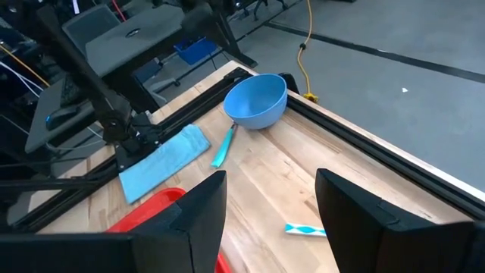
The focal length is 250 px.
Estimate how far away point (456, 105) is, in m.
1.404
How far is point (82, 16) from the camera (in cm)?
220.0
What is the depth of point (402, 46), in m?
1.930
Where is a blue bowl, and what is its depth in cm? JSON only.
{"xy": [255, 101], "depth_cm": 62.4}
